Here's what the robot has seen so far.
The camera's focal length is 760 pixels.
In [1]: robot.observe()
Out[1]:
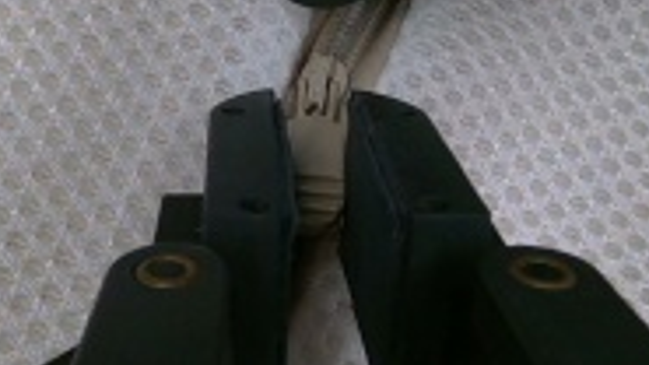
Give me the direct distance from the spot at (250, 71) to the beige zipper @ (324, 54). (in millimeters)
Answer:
Approximately 13 millimeters.
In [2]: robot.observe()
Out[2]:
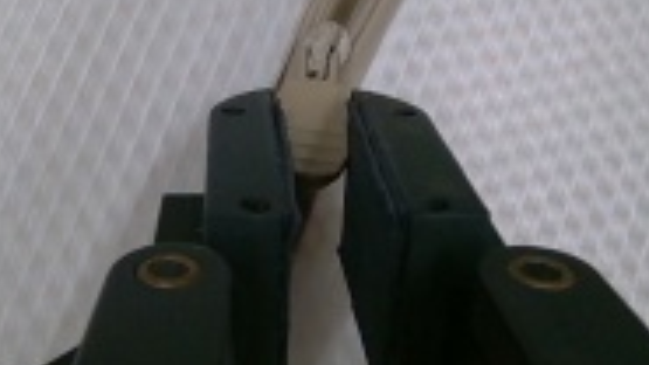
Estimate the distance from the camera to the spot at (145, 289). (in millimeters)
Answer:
Approximately 67 millimeters.
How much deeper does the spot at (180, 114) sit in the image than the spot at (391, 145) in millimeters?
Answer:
Approximately 29 millimeters.
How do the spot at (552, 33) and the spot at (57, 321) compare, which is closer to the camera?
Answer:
The spot at (57, 321).
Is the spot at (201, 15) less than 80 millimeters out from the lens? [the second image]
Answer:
Nope.
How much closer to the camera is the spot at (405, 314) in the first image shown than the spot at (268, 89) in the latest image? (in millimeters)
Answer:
28 millimeters.
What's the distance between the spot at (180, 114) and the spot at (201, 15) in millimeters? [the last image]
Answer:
Approximately 18 millimeters.
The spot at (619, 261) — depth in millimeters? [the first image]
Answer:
Approximately 121 millimeters.
